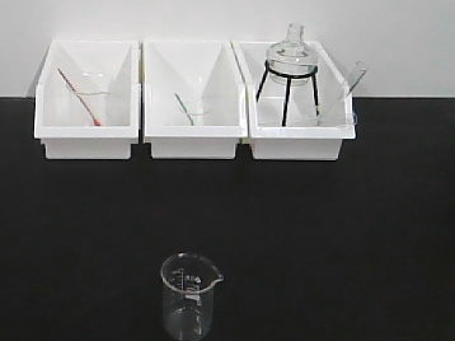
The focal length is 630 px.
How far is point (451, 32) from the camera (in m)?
1.108
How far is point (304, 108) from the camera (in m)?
1.106
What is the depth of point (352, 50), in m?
1.118
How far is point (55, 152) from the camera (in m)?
0.955
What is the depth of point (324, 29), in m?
1.098
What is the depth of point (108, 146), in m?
0.945
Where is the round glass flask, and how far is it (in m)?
(292, 62), 0.967 m
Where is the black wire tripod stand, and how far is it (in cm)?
(312, 74), 104.5 cm
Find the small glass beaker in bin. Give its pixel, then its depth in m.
(93, 84), 1.114 m
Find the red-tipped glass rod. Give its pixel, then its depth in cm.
(94, 118), 106.3 cm
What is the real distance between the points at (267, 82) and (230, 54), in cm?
9.4
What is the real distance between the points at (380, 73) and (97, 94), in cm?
51.8
